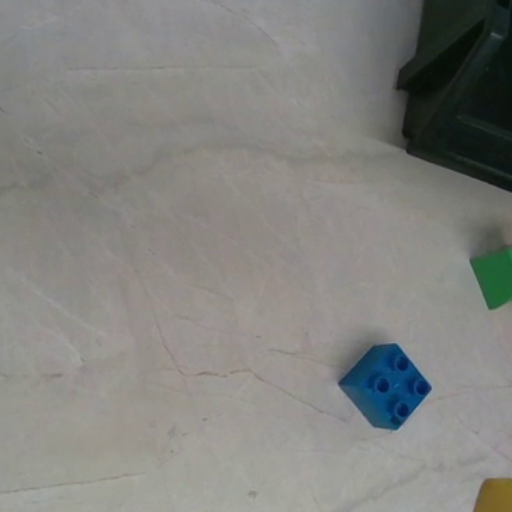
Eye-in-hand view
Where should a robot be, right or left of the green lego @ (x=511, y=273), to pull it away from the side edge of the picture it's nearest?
left

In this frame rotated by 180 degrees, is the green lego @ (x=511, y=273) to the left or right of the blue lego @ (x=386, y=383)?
left

